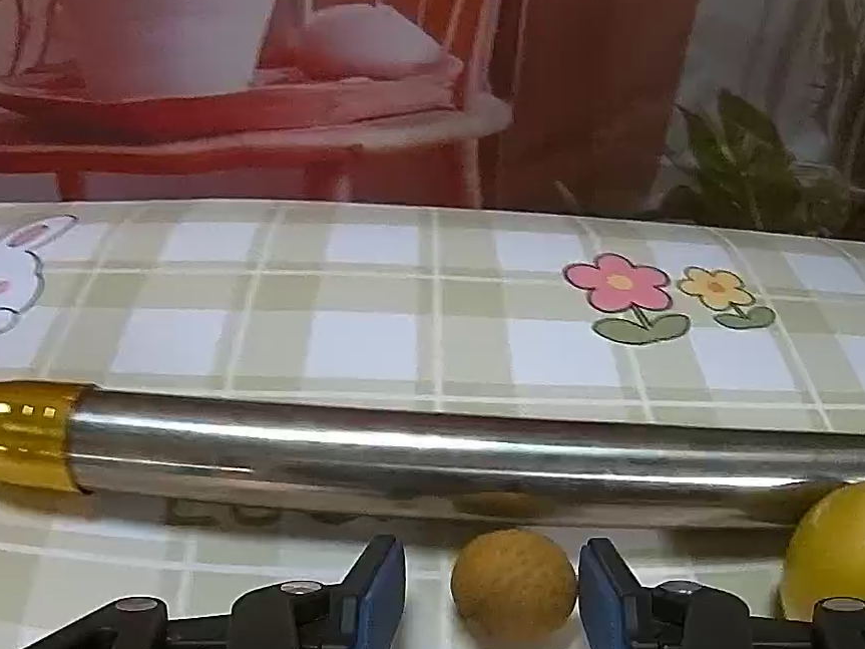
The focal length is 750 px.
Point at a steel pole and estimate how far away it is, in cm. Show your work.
Pixel: (503, 456)
Endpoints: (463, 518), (468, 417)
Apparent size = √((468 − 463)² + (518 − 417)²) = 101 px
True size ≈ 2.5 cm
Depth = focal length × true size ÷ apparent size = 750 × 2.5 ÷ 101 = 18.6 cm
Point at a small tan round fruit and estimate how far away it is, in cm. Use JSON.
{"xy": [513, 587], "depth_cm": 15.9}
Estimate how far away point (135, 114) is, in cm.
41.6
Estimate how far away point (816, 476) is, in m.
0.18
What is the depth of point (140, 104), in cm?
41.2
